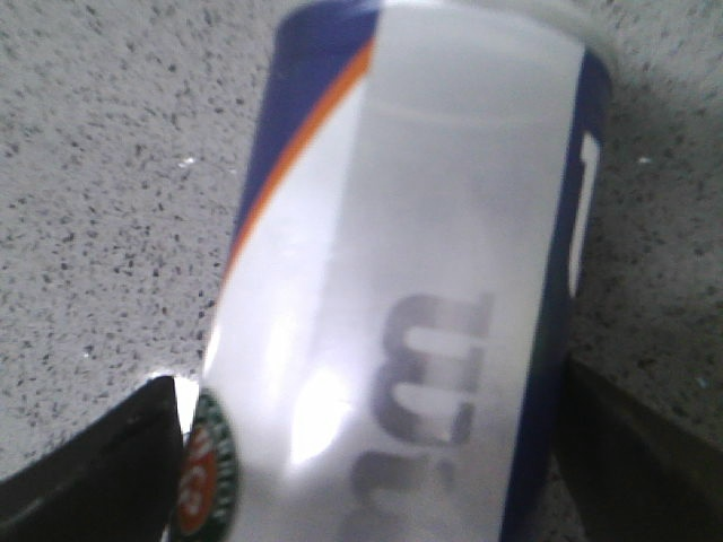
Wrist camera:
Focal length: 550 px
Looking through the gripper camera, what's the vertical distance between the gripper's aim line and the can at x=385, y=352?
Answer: Up by 26 millimetres.
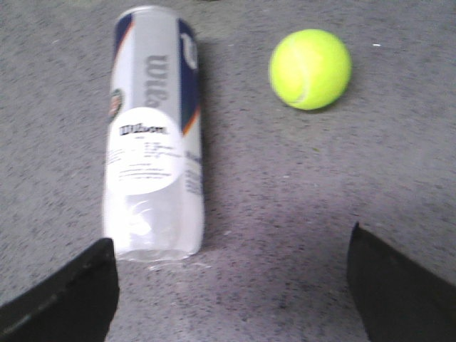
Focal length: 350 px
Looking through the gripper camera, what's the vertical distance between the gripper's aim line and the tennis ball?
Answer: Up by 47 millimetres.
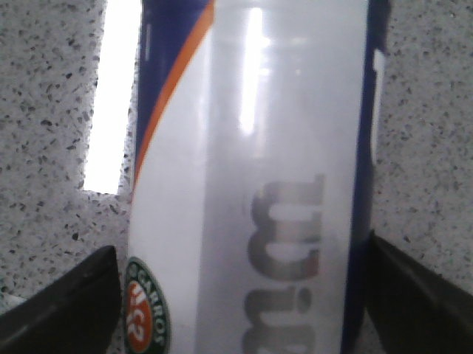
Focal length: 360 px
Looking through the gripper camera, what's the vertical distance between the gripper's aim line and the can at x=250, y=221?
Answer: Up by 33 millimetres.
